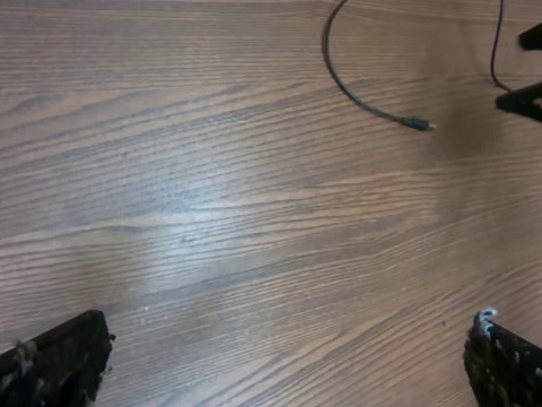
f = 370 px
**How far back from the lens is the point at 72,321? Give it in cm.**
8.6 cm

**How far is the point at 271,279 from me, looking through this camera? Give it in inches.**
15.0 in

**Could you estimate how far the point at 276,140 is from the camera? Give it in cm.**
40.2 cm

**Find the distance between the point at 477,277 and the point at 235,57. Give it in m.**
0.411 m

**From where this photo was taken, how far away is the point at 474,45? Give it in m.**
0.526 m

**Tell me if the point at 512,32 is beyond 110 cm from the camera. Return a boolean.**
false

